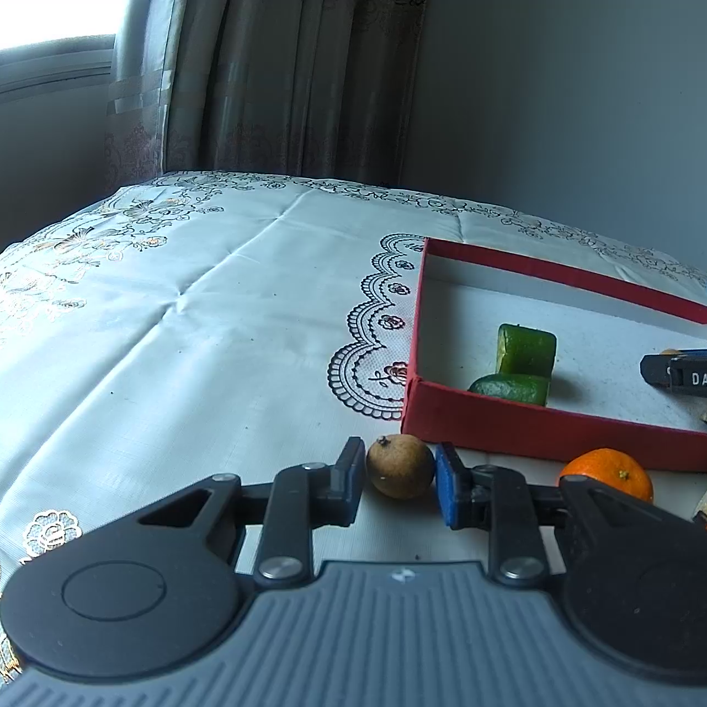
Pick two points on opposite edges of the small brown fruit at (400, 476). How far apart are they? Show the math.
True span ~ 2.5 cm
Opposite edges: (400, 434), (400, 500)
Apparent span = 500 - 434 = 66 px
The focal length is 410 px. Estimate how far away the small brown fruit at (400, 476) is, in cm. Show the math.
Depth = focal length * true span / apparent span = 410 * 2.5 / 66 = 15.5 cm
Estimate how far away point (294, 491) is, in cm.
8.8
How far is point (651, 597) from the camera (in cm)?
4.6
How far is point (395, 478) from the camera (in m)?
0.142
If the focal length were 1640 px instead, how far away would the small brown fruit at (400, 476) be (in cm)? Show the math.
Depth = focal length * true span / apparent span = 1640 * 2.5 / 66 = 62.1 cm
